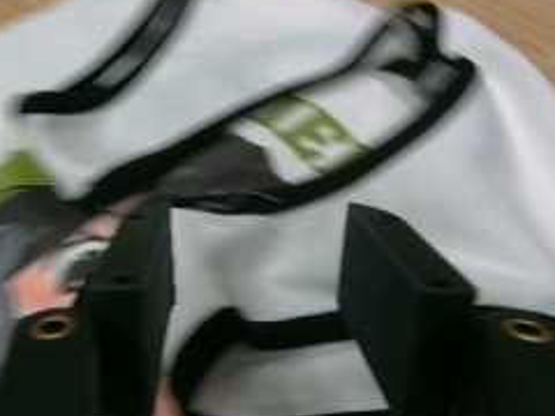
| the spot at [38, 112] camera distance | 16.9 centimeters |
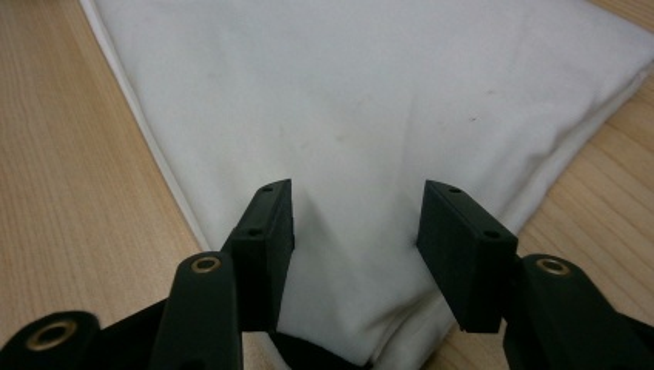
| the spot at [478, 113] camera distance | 11.6 centimeters |
